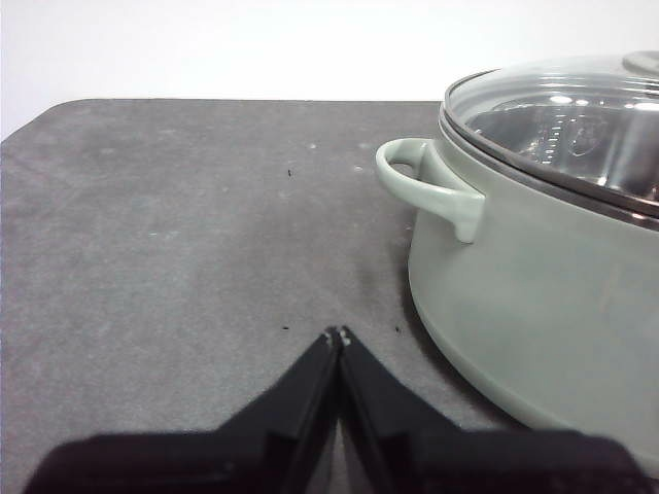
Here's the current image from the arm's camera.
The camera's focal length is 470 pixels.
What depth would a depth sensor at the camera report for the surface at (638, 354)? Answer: Approximately 176 mm.
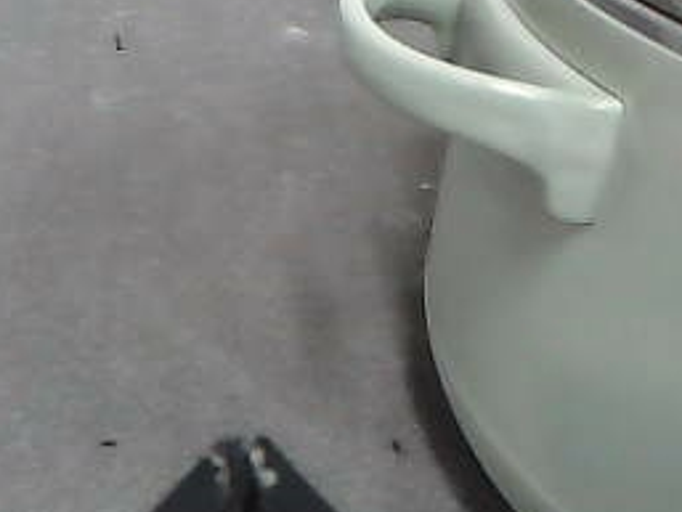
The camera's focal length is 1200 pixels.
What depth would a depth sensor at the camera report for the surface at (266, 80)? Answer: Approximately 478 mm.
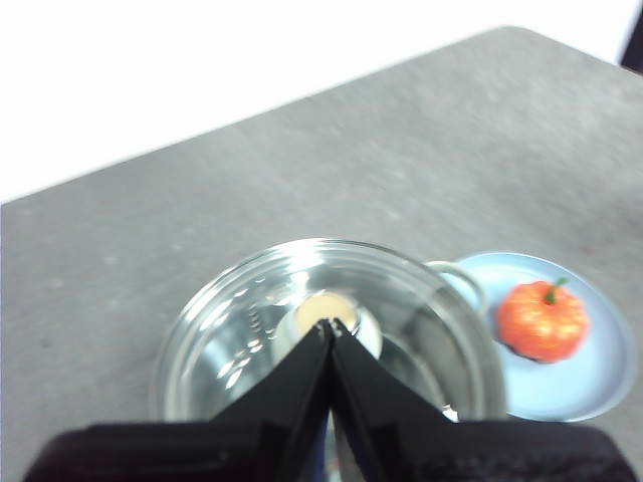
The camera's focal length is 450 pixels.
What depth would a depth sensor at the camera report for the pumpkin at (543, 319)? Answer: Approximately 430 mm.
